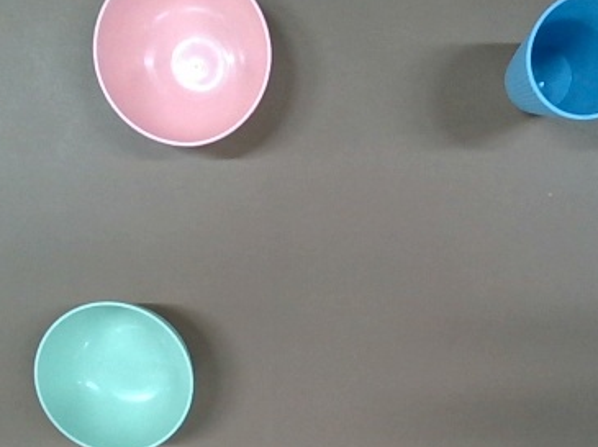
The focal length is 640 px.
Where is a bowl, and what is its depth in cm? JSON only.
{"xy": [181, 40], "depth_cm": 52.1}
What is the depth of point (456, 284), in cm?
57.0
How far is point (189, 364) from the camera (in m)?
0.556
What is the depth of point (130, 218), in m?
0.564
